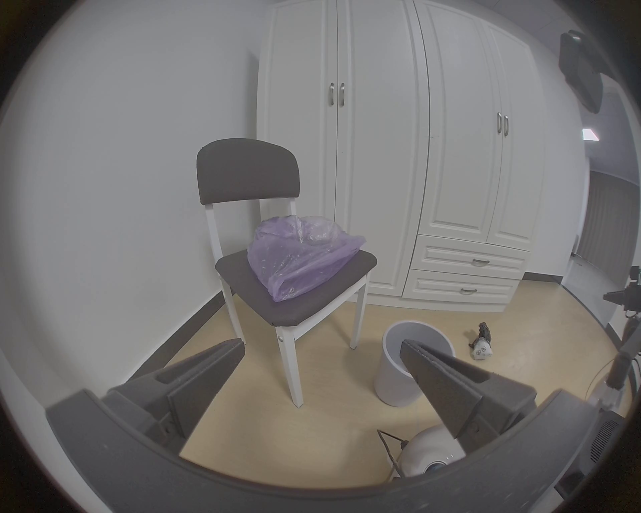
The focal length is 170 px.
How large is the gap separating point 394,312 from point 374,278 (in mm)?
240

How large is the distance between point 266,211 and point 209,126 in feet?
1.779

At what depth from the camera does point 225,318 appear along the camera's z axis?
831 mm

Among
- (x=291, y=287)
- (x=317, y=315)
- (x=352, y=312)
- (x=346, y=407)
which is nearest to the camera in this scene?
(x=291, y=287)

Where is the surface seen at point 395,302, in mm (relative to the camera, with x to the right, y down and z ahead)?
(435, 259, 931)

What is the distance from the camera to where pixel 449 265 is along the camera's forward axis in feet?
2.493

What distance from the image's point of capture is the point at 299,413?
17.32 inches

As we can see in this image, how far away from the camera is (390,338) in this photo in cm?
51.8

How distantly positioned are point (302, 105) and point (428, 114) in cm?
55.5

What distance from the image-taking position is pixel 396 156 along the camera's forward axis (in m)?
0.637

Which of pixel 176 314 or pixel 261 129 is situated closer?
pixel 176 314

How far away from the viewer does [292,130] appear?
68.1 cm

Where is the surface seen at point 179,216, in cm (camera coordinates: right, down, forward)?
(-61.0, -17.5, 61.3)

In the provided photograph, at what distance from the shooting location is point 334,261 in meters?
0.375

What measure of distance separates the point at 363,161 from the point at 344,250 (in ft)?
1.616

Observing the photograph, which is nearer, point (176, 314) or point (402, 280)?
point (176, 314)

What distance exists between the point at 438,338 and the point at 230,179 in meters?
0.828

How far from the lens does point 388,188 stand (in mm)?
700

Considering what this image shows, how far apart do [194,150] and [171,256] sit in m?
0.490

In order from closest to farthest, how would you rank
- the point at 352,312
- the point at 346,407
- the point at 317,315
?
the point at 317,315 → the point at 346,407 → the point at 352,312

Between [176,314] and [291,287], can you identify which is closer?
[291,287]

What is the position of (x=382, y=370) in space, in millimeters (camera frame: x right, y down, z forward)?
(186, 339, 444)

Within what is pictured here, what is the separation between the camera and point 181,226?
627 mm
